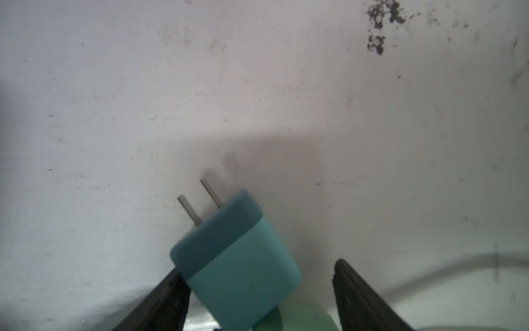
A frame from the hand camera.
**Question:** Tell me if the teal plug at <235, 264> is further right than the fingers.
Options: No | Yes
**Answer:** No

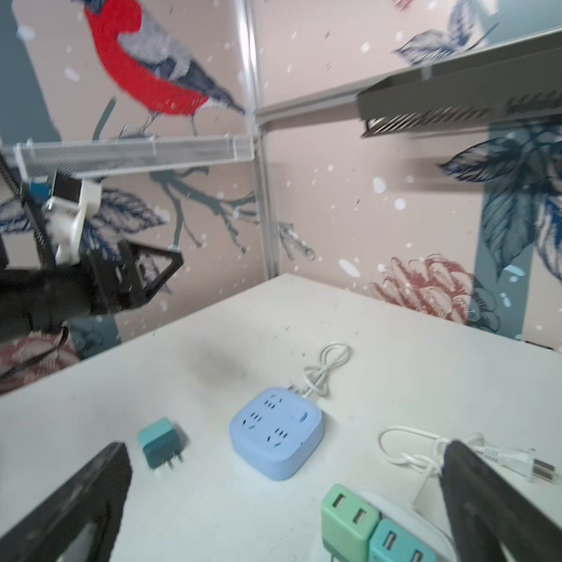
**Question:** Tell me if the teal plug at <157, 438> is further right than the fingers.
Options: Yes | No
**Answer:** No

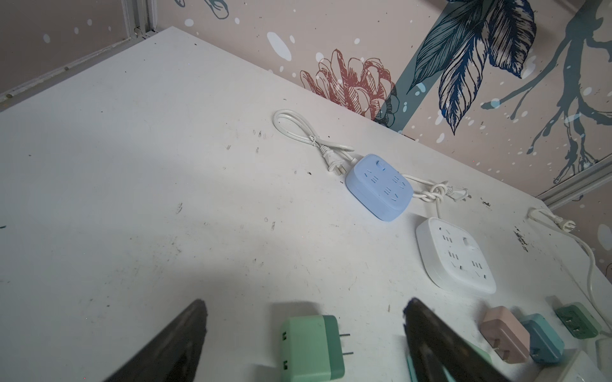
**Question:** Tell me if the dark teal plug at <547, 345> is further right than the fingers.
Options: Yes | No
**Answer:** Yes

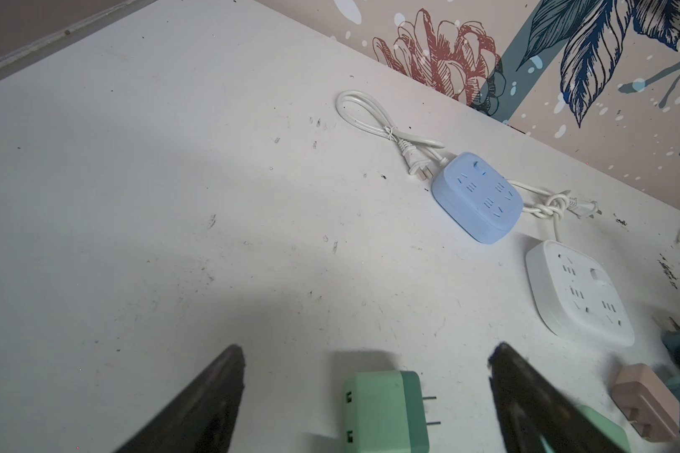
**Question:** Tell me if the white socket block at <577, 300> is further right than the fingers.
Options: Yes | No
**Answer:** Yes

